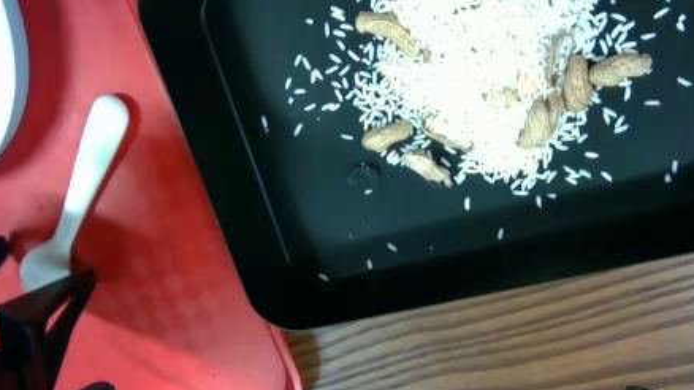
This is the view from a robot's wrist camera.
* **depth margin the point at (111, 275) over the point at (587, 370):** 6 centimeters
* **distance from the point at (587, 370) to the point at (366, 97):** 19 centimeters
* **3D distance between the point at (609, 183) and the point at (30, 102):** 32 centimeters
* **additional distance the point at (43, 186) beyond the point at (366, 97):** 6 centimeters
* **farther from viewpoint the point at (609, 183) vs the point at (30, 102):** The point at (30, 102)
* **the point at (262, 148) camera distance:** 28 centimeters
